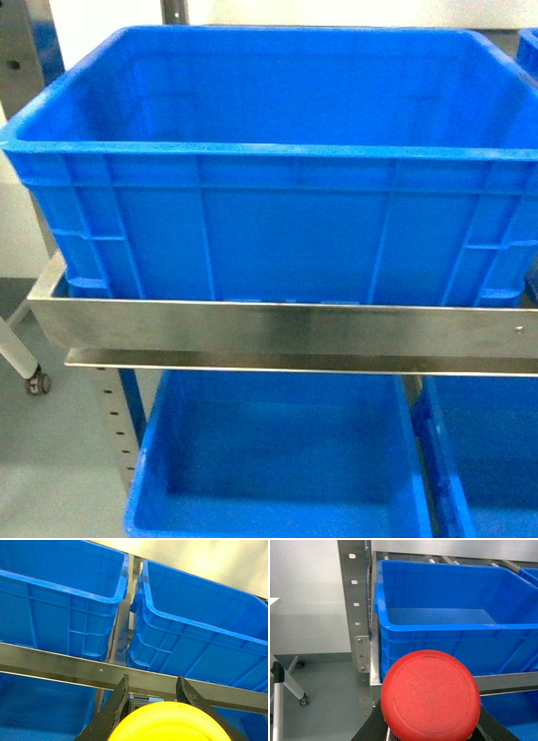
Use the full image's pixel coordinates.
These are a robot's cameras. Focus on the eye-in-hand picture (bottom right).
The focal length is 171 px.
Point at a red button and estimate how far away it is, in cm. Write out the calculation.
Pixel: (429, 696)
Edge pixels: (381, 695), (479, 695)
Apparent size = 479 - 381 = 98 px
Actual size ≈ 3.7 cm
Depth = focal length × actual size / apparent size = 171 × 3.7 / 98 = 6.5 cm
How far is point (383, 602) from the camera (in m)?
0.320
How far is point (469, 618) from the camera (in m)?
0.608
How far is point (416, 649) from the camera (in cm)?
30.9
